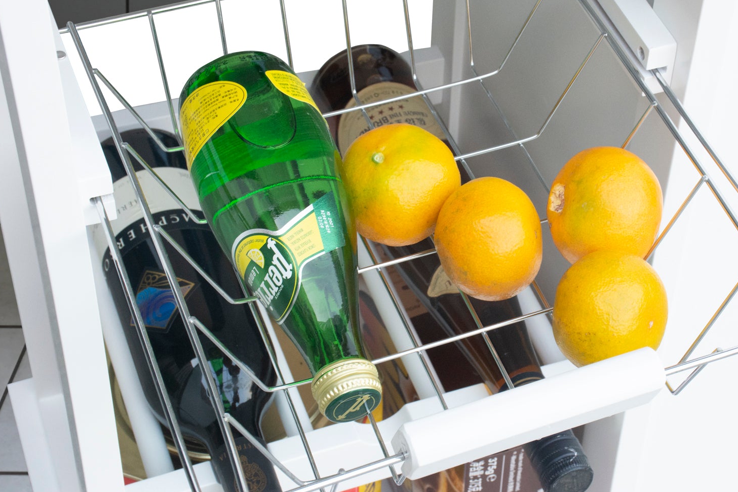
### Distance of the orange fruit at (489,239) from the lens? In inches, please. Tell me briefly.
About 27.8 in from the camera.

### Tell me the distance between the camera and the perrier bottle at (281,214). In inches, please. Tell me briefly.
Around 29.2 in.

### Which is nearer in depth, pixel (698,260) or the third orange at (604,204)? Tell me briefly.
Should be the third orange at (604,204).

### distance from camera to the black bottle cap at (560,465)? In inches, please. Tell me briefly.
Looks like 28.9 in.

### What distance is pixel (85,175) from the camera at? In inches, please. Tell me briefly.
24.7 in, roughly.

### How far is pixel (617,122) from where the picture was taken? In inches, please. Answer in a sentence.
I'd say 32.0 in.

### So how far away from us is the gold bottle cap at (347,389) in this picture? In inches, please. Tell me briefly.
Maybe 25.2 in.

